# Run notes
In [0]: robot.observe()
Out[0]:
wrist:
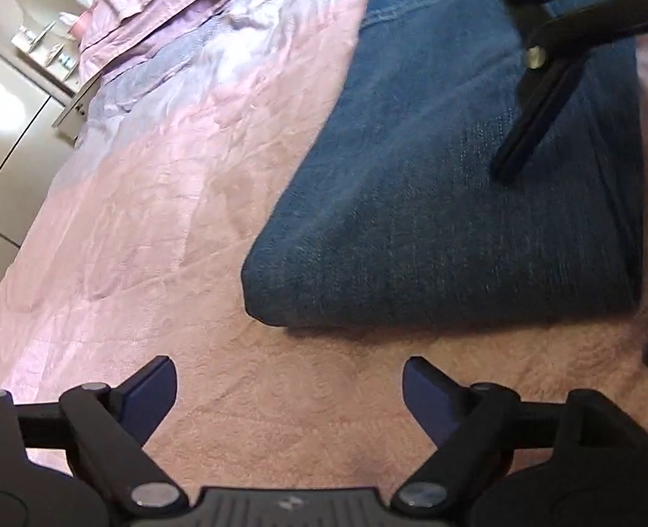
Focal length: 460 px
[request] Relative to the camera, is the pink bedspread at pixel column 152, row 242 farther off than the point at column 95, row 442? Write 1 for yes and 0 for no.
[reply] 1
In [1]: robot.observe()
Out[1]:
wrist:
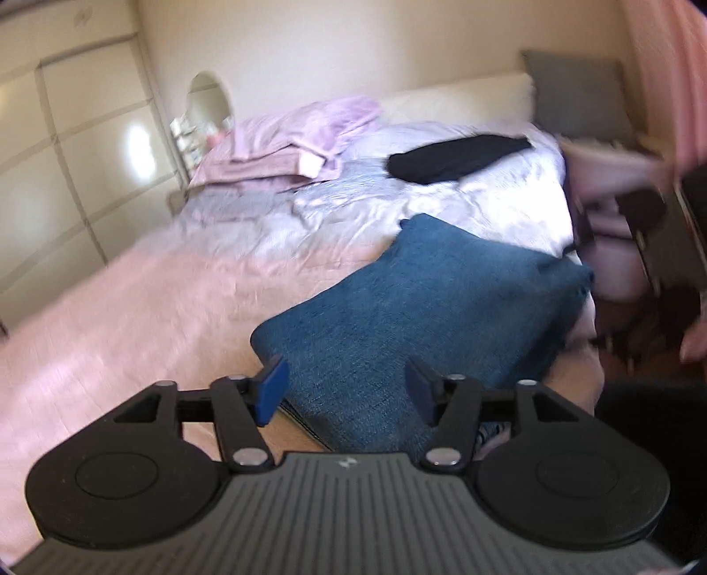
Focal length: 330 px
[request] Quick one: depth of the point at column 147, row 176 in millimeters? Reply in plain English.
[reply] It's about 2085 mm away.
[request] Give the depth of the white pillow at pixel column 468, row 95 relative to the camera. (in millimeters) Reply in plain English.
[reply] 1009 mm, roughly.
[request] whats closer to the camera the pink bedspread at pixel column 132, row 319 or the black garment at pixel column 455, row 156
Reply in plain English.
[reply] The pink bedspread sits closer.
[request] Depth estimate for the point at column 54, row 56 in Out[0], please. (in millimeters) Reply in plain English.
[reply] That's 1920 mm.
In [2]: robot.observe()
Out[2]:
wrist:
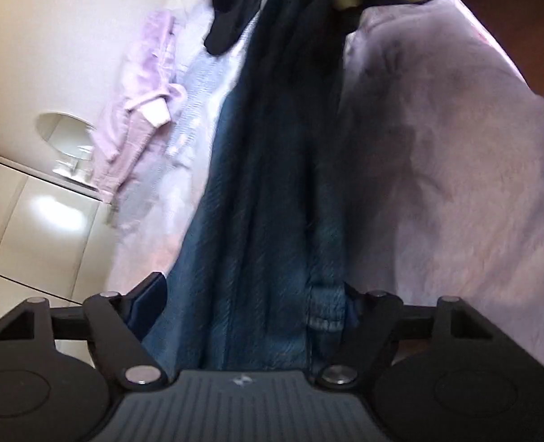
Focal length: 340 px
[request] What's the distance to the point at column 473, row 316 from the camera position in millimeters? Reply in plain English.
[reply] I'd say 83 mm.
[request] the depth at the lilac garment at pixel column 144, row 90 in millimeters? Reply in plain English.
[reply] It's about 899 mm away.
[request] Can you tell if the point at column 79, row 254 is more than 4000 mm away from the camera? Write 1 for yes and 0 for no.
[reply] 0
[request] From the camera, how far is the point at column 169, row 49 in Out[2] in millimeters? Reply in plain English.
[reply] That's 964 mm.
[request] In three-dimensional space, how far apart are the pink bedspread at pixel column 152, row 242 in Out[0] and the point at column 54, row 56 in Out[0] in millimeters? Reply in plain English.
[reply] Looks like 2117 mm.
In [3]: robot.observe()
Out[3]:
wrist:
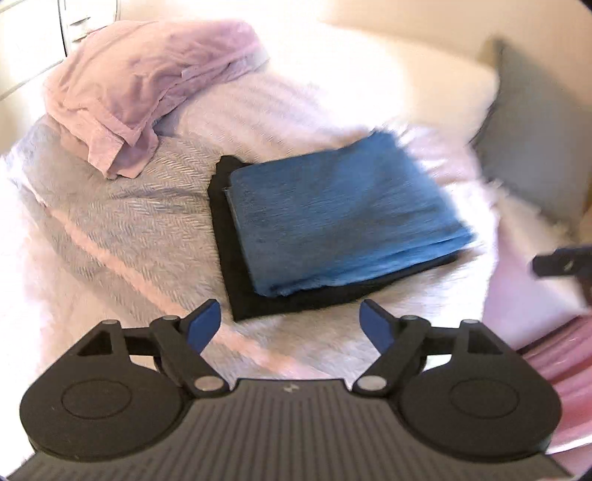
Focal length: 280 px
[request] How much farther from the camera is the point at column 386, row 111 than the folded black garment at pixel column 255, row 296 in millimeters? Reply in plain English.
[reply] About 240 mm.
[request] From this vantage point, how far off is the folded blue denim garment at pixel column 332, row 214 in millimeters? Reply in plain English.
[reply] Approximately 362 mm.
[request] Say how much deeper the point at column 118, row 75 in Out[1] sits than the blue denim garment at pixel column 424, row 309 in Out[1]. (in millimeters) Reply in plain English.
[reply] Depth difference is 1353 mm.
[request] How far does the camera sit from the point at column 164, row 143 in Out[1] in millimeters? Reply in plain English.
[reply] The camera is 2140 mm from the point at column 164, row 143 in Out[1].
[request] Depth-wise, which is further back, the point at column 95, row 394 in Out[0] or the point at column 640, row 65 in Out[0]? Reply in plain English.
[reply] The point at column 640, row 65 in Out[0], I'd say.
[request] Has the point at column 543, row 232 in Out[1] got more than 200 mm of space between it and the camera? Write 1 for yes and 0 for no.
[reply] 1
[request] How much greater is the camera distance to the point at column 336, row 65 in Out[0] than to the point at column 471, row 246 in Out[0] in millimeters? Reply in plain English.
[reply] by 232 mm
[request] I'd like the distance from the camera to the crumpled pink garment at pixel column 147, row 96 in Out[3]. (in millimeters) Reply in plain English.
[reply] Roughly 424 mm.
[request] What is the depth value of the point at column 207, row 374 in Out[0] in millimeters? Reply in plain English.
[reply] That's 318 mm.
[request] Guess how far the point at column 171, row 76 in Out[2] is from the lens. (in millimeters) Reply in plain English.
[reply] The camera is 949 mm from the point at column 171, row 76 in Out[2].
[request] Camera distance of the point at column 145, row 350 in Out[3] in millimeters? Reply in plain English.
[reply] About 85 mm.
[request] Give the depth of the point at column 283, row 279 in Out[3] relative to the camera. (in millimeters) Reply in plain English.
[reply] It's 301 mm away.
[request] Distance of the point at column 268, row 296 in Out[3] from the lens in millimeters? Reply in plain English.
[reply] Maybe 328 mm.
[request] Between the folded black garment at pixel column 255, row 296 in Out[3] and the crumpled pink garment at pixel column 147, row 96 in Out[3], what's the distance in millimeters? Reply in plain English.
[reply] Looks like 423 mm.
